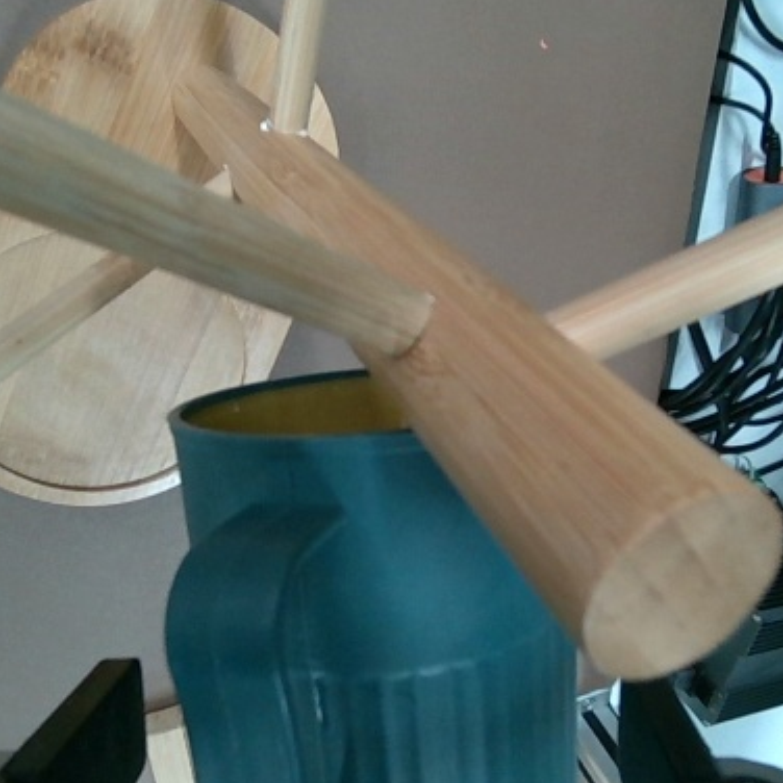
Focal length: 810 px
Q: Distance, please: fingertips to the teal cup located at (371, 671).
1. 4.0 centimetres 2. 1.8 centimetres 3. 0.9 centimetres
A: 1.
